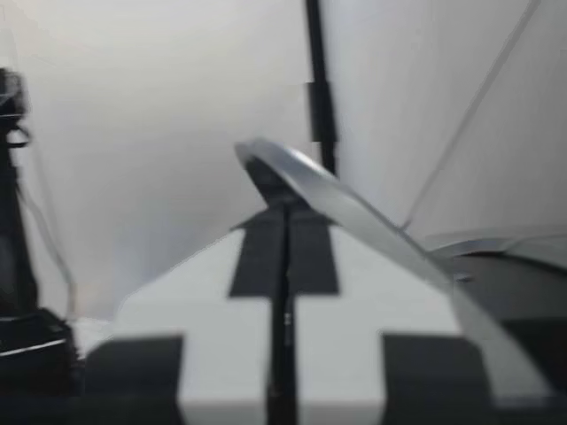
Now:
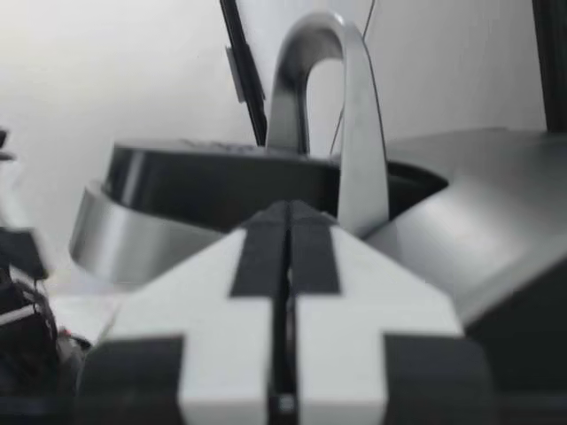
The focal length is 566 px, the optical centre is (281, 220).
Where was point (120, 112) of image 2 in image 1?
[180, 137]
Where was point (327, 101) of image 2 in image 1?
[412, 154]
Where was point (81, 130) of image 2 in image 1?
[136, 150]
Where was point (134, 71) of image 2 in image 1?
[202, 95]
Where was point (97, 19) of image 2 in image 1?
[171, 36]
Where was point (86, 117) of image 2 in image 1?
[144, 137]
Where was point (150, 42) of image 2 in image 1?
[223, 67]
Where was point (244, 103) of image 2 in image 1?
[315, 142]
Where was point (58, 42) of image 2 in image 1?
[127, 55]
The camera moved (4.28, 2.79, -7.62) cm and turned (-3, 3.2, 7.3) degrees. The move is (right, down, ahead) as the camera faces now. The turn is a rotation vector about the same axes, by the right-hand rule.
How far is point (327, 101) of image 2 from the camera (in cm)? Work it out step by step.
Same point in image 1: (412, 154)
Lens distortion: small
Corrected for the turn = (412, 154) rotated by (3, -3.2, -7.3) degrees = (369, 111)
Parallax in x = 369 - 327 = 42 px
Pixels from centre = 369 - 281 = 88 px
Depth = (focal length * move right - pixels from centre * move ahead) / parallax = (566 * 4.28 - 88 * (-7.62)) / 42 = (2422.48 - (-670.56)) / 42 = 3093.04 / 42 = 73.6 cm
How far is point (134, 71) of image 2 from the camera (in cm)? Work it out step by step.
Same point in image 1: (202, 95)
Lens distortion: small
Corrected for the turn = (202, 95) rotated by (3, -3.2, -7.3) degrees = (151, 76)
Parallax in x = 151 - 134 = 17 px
Pixels from centre = 151 - 281 = -130 px
Depth = (focal length * move right - pixels from centre * move ahead) / parallax = (566 * 4.28 - (-130) * (-7.62)) / 17 = (2422.48 - 990.6) / 17 = 1431.88 / 17 = 84.2 cm
